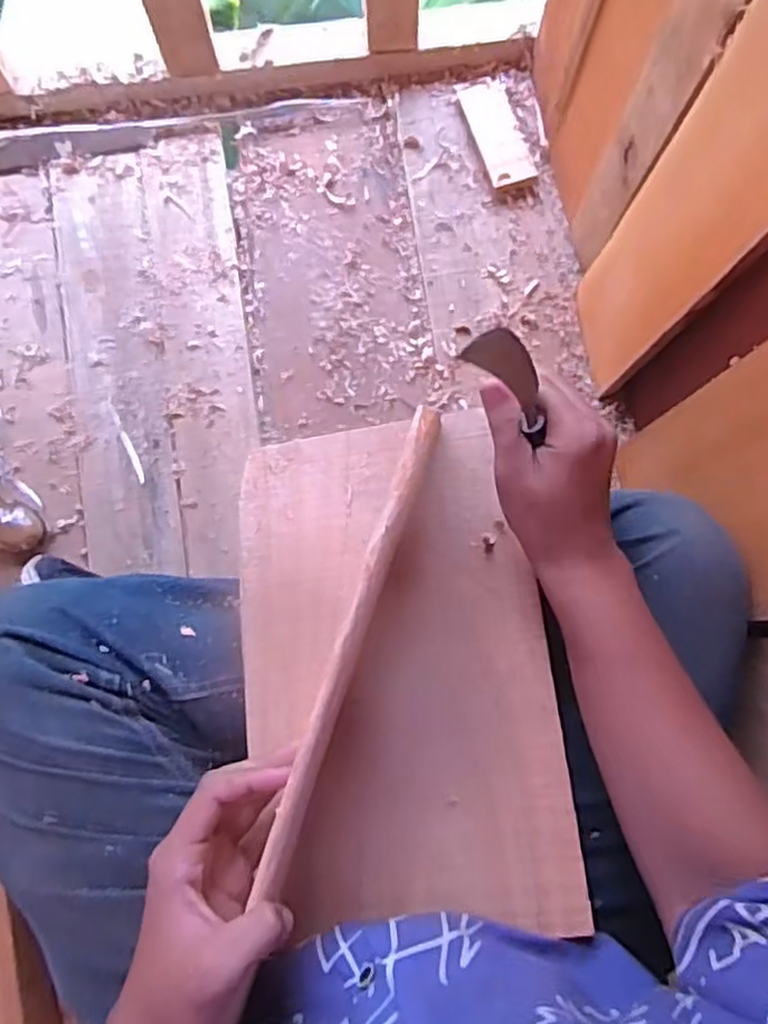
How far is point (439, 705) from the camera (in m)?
0.470
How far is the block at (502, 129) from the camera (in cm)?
75.9
